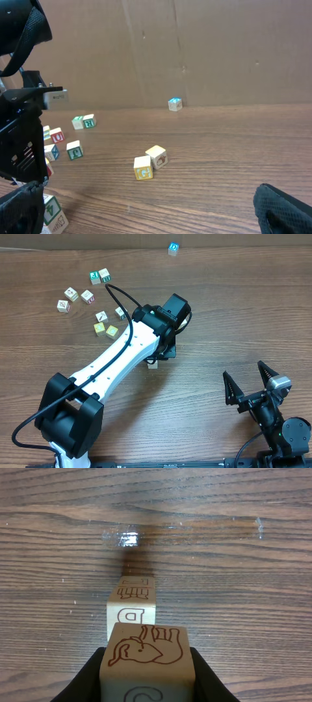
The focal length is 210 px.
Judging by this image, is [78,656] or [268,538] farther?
[78,656]

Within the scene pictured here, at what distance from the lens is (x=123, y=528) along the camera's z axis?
0.173 m

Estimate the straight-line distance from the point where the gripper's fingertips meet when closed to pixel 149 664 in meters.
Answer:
0.022

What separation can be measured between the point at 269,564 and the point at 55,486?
0.615 feet

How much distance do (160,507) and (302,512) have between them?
113 mm

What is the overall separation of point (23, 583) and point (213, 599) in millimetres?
173

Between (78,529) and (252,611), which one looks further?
(252,611)

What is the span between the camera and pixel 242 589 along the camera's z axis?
0.191 m

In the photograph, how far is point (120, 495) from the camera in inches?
6.51

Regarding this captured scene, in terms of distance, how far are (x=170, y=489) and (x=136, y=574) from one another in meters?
0.074

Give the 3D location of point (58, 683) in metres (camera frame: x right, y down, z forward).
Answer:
(-0.103, 0.105, 0.216)

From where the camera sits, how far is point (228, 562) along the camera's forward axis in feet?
0.603

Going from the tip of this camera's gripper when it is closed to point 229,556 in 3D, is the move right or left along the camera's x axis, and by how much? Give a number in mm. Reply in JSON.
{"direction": "right", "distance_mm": 70}

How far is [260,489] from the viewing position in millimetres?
168

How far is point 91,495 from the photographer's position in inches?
6.49

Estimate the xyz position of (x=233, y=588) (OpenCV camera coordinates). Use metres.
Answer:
(0.068, 0.003, 0.191)

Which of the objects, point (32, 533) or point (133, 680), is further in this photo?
point (32, 533)

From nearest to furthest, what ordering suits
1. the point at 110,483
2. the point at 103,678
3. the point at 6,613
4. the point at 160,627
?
the point at 103,678 < the point at 160,627 < the point at 110,483 < the point at 6,613

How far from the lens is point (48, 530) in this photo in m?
0.171

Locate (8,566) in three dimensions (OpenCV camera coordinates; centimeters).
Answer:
(-13.1, -1.7, 17.8)

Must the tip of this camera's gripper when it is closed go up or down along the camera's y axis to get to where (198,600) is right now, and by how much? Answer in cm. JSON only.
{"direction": "up", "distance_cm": 2.0}

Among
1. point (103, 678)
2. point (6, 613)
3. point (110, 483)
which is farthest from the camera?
point (6, 613)

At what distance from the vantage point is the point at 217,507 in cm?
17.1

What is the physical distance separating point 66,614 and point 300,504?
0.715 feet

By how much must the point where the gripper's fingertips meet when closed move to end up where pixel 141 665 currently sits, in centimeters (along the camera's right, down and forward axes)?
(0.3, -0.6, -2.2)

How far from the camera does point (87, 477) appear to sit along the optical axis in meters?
0.161
